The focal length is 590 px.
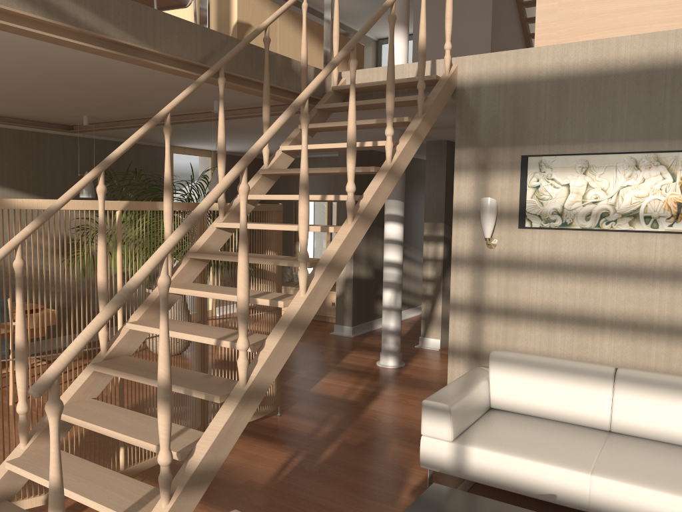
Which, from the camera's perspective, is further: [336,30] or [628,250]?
[336,30]

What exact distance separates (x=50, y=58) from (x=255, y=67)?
4.09 feet

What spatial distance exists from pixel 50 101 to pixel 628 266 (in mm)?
4643

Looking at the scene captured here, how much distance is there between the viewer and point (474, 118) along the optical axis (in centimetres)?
415

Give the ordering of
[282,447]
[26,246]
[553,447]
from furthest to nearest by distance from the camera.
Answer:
[282,447], [553,447], [26,246]

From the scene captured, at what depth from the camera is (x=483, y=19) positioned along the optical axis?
304 inches

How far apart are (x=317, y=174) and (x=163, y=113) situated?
103 cm

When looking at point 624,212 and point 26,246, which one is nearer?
point 26,246

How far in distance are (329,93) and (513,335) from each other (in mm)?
2256

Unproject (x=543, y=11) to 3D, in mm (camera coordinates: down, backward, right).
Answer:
(-1672, -4045, 1384)

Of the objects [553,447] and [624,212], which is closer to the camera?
[553,447]

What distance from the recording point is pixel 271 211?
4.25 meters

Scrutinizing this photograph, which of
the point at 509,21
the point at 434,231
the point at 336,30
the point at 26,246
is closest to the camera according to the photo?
the point at 26,246

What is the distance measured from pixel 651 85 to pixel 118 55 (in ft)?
10.1

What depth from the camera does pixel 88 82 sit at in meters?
4.18

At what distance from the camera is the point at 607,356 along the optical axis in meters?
3.78

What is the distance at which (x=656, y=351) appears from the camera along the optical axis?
11.9 feet

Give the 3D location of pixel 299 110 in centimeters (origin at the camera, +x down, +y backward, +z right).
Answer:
(-118, -481, -34)

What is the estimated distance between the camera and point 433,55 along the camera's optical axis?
812 centimetres

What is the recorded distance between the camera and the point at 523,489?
2987 mm

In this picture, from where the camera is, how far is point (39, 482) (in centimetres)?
242

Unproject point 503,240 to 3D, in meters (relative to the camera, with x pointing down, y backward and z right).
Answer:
(-0.11, -4.08, 1.13)

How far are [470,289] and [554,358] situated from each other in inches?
33.3
